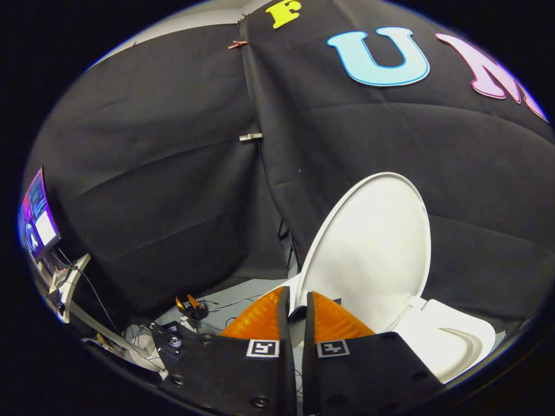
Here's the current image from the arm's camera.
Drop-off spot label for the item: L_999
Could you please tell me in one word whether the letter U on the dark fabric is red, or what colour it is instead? Blue.
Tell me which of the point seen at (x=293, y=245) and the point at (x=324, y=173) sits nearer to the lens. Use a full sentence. Of the point seen at (x=293, y=245) and the point at (x=324, y=173), the shallower in depth is the point at (x=324, y=173).
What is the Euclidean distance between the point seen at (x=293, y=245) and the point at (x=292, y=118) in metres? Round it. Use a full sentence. The point at (x=292, y=118) lies at a distance from the point seen at (x=293, y=245) of about 0.81 m.
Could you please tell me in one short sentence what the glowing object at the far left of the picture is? It is a computer screen that is switched on.
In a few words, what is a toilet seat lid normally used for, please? Covering a toilet bowl.
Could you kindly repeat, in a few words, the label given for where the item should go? The label is L_999.
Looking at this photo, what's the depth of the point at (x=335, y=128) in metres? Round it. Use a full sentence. Measured from the camera, the point at (x=335, y=128) is 0.63 m away.
